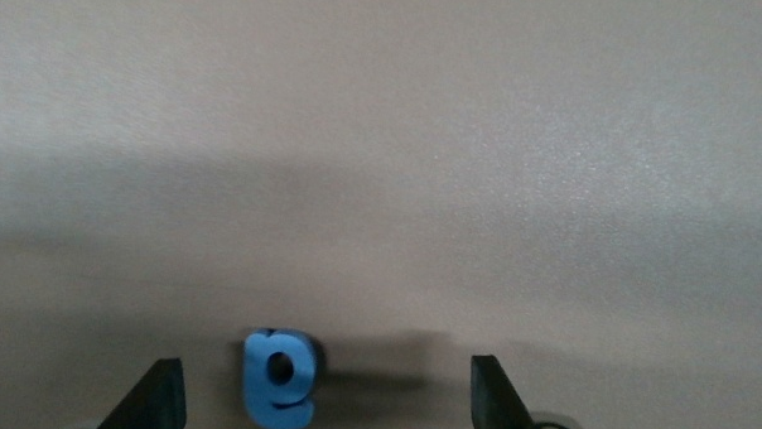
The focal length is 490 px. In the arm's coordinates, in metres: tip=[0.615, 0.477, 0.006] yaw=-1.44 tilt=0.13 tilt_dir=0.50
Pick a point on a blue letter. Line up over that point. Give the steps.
Blue letter: pixel (280, 380)
Spot straight below the gripper: (331, 354)
Error right in the picture: about -0.017 m
Error up in the picture: about -0.008 m
Picture right, in the arm's axes = (cos(yaw), sin(yaw)) = (cos(-1.44), sin(-1.44)) = (0.130, -0.991)
Picture up, in the arm's axes = (-sin(yaw), cos(yaw)) = (0.991, 0.130)
Move = error right * picture right + error up * picture up = -0.017 * (0.130, -0.991) + (-0.008) * (0.991, 0.130) = (-0.010, 0.016) m
New position = tip + move = (0.615, 0.477) + (-0.010, 0.016) = (0.605, 0.493) m
Length of the move = sqrt((-0.010)^2 + 0.016^2) = 0.019 m
Already lined up (within 0.02 m)? 0.019 < 0.02, so yes
